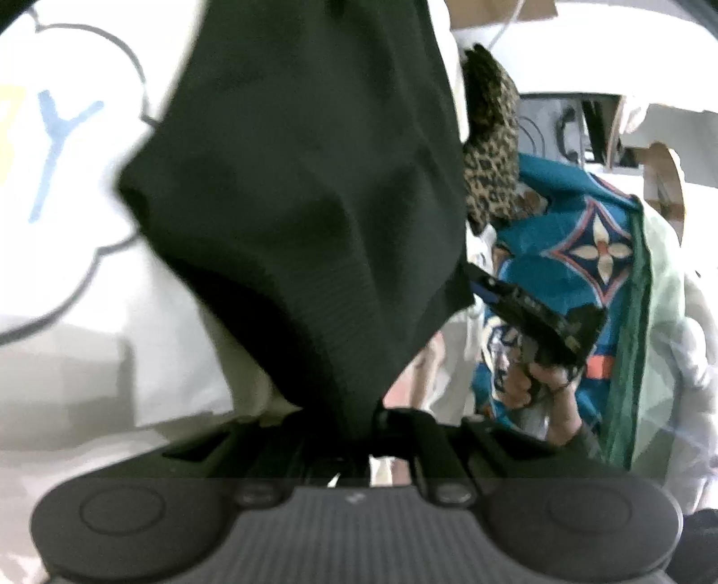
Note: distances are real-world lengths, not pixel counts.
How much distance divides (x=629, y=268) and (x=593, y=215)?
122mm

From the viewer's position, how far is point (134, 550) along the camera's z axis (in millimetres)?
35

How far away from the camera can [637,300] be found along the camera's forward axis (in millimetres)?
430

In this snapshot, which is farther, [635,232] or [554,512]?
[635,232]

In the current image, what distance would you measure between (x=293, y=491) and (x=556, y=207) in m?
0.691

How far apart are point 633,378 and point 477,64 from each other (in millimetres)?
582

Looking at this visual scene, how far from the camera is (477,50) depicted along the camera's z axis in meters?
0.391

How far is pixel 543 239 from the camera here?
561 millimetres

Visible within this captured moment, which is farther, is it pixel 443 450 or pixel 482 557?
pixel 443 450

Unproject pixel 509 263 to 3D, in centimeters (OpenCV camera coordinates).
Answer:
(30.5, -9.7, 61.5)

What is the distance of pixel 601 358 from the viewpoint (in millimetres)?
466

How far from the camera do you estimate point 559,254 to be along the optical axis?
54.2cm

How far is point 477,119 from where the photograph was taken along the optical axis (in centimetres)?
42.0

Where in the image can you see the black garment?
(313, 179)

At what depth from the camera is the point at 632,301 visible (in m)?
0.438

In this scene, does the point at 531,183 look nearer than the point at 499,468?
No

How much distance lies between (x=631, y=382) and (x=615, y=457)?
13.4 cm

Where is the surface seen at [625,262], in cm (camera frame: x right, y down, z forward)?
(49.1, -8.9, 45.8)
